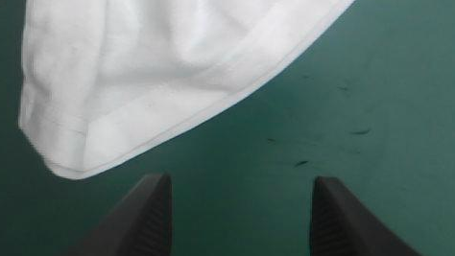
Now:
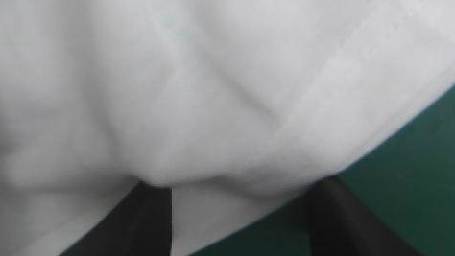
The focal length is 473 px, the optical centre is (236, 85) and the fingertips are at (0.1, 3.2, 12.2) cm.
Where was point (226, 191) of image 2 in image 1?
[215, 85]
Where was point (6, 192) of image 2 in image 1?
[100, 79]
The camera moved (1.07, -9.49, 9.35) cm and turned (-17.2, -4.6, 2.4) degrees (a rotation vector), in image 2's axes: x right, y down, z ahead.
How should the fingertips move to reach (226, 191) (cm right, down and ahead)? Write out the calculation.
Same point in image 1: (215, 85)
Lens distortion: small
Without the rotation = (215, 85) rotated by (17.2, 4.6, -2.4) degrees = (250, -61)
Parallax in y = -61 - 191 = -252 px
Pixels from centre = -61 - 85 = -146 px
Depth = (focal length × move down - pixels from centre × move ahead) / parallax = (473 × (-9.49) - (-146) × 9.35) / (-252) = (-4488.77 - (-1365.1)) / (-252) = -3123.67 / (-252) = 12.4 cm
Right of the camera = (x - centre x) × depth / focal length = (226 - 236) × 12.4 / 473 = -0.3 cm
Down from the camera = (y - centre y) × depth / focal length = (191 - 85) × 12.4 / 473 = 2.8 cm
From the fingertips = (right, down, depth) - fingertips = (-0.3, 2.8, 12.4) - (0.1, 3.2, 12.2) = (-0.4, -0.4, 0.2) cm
Between the fingers? yes
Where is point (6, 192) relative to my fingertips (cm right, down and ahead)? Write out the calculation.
Same point in image 1: (100, 79)
Lens distortion: small
Without the rotation = (100, 79) rotated by (17.2, 4.6, -2.4) degrees = (132, -61)
Parallax in y = -61 - 192 = -253 px
Pixels from centre = -61 - 85 = -146 px
Depth = (focal length × move down - pixels from centre × move ahead) / parallax = (473 × (-9.49) - (-146) × 9.35) / (-253) = (-4488.77 - (-1365.1)) / (-253) = -3123.67 / (-253) = 12.3 cm
Right of the camera = (x - centre x) × depth / focal length = (6 - 236) × 12.3 / 473 = -6.0 cm
Down from the camera = (y - centre y) × depth / focal length = (192 - 85) × 12.3 / 473 = 2.8 cm
From the fingertips = (right, down, depth) - fingertips = (-6.0, 2.8, 12.3) - (0.1, 3.2, 12.2) = (-6.1, -0.4, 0.1) cm
Between the fingers? no
